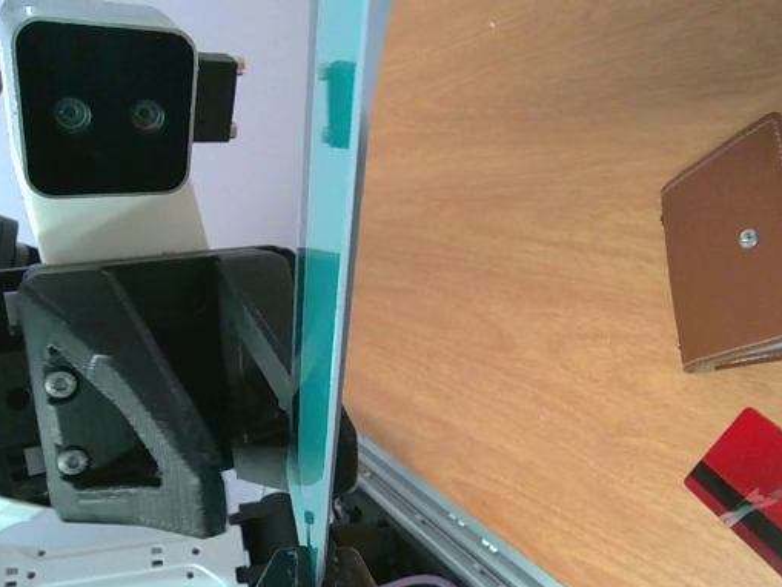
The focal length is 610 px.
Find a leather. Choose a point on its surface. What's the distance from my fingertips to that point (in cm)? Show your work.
Where the fingertips would meet: at (315, 578), depth ≈ 9.5 cm
Leather: at (741, 298), depth ≈ 28.7 cm
Ahead = object depth - fingertip depth = 28.7 - 9.5 = 19.2 cm
Right of the fingertips ≈ 20.5 cm
Down from the fingertips ≈ -6.5 cm
Total distance = √(ahead² + right² + down²) = √(19.2² + 20.5² + (-6.5)²) = 28.8 cm
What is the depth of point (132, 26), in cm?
14.1
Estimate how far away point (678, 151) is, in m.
0.346
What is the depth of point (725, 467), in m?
0.305
